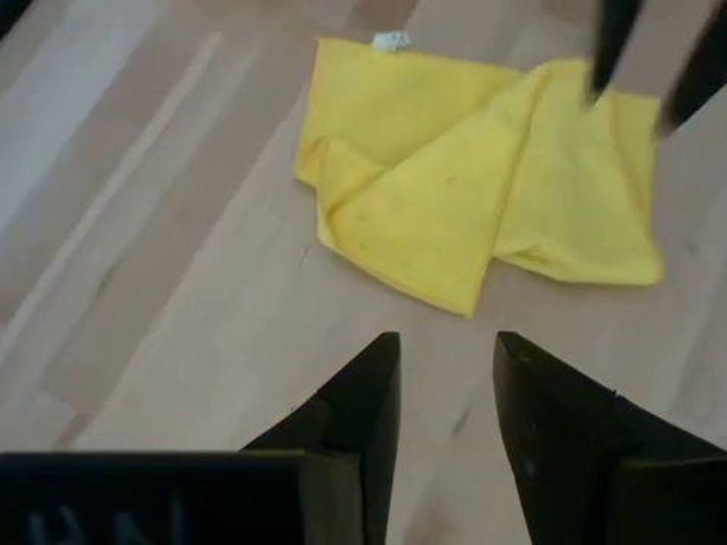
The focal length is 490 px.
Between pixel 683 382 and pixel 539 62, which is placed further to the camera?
pixel 539 62

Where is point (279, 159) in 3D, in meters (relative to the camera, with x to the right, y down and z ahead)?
(-0.067, -0.091, 0.403)

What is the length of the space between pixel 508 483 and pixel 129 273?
0.33 meters

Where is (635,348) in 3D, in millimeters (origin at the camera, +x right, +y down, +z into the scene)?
(211, 59, 364)

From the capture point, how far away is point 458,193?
383 millimetres

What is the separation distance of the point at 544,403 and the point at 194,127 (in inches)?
15.77

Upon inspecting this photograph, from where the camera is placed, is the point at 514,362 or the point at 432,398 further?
the point at 432,398

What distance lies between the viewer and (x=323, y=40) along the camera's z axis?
16.67 inches

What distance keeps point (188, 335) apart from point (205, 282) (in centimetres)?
4.2

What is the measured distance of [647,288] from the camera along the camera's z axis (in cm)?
37.3

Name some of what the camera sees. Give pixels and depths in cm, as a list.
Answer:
- towel [470,180]: 38.4 cm

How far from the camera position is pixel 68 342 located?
37.7 centimetres

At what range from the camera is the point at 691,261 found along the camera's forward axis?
377 millimetres

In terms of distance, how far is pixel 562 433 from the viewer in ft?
0.22

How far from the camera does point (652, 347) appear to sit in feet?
1.19

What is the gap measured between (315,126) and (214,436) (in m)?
0.25

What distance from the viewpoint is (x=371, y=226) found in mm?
383

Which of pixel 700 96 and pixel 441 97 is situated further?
pixel 441 97
